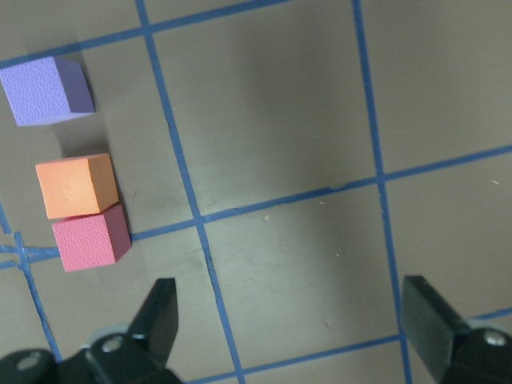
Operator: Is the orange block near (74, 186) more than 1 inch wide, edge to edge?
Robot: yes
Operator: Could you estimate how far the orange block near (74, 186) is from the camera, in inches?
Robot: 16.0 inches
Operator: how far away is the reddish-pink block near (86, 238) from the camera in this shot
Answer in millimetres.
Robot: 421 millimetres
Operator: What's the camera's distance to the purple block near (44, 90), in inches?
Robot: 14.8 inches
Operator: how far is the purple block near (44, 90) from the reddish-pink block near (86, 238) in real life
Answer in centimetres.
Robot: 16.3 centimetres
